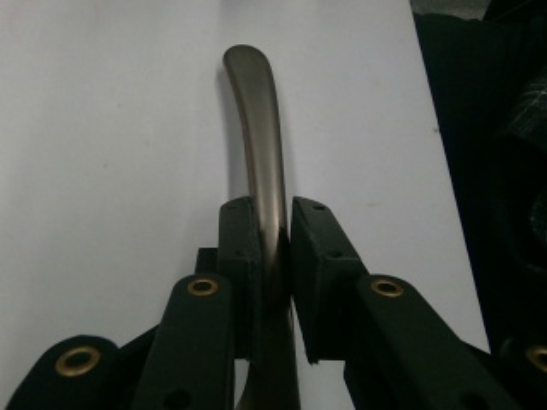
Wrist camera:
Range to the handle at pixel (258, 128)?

about 12.2 centimeters

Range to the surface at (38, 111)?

about 14.2 centimeters

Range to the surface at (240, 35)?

about 16.8 centimeters

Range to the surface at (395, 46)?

about 17.4 centimeters

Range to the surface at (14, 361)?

about 10.5 centimeters

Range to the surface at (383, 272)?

about 13.0 centimeters

